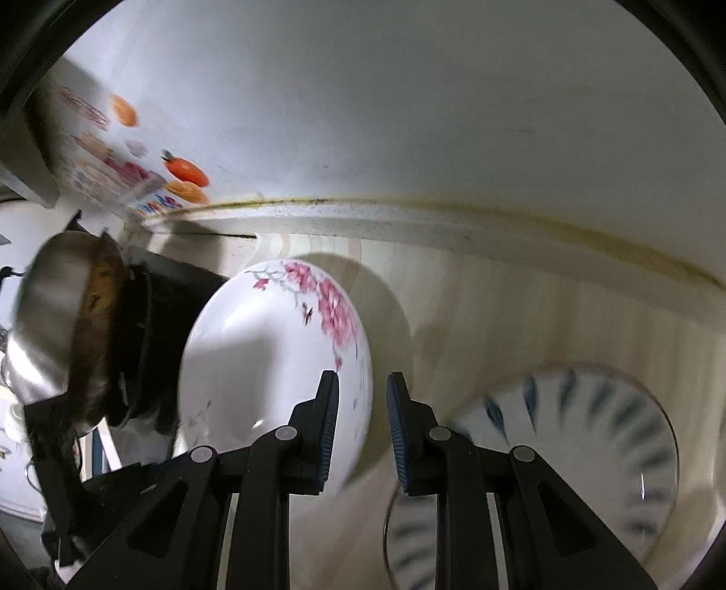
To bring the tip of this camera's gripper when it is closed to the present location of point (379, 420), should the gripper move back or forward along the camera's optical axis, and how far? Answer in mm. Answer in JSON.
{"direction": "forward", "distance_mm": 44}

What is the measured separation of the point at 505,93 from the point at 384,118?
5.6 centimetres

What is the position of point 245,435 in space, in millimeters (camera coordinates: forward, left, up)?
(216, 103, -112)

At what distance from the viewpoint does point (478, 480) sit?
56 millimetres

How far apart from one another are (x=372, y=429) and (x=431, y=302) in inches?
3.64

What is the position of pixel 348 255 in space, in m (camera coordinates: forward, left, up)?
(0.226, 0.011, 0.043)

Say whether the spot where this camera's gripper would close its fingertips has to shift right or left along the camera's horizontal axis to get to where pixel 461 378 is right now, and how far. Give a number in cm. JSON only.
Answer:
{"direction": "right", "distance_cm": 5.9}

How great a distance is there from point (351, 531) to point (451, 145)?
23.7 centimetres

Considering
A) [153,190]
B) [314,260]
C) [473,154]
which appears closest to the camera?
[473,154]

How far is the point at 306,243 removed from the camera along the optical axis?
0.251 metres

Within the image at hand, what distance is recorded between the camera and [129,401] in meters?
0.240

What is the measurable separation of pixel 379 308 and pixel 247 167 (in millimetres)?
150

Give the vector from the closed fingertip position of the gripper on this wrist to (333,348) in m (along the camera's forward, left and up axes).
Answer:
(0.072, 0.021, 0.008)

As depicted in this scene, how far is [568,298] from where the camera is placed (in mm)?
139

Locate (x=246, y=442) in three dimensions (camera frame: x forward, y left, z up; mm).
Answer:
(213, 101, -118)

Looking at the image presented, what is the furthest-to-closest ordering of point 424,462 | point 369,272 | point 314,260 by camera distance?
point 314,260, point 369,272, point 424,462

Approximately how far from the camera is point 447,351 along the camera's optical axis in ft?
0.552

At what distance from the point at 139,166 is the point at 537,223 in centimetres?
39.9

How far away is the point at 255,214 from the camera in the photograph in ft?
0.813

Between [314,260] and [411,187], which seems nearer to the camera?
[411,187]

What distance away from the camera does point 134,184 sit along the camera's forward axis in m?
0.294

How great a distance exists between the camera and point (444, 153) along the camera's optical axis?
0.376 ft

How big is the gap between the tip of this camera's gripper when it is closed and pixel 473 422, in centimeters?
7.1

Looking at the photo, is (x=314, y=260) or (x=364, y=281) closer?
(x=364, y=281)

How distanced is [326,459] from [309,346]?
146 mm

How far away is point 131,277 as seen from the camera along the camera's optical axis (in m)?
0.293

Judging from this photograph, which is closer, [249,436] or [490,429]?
[490,429]
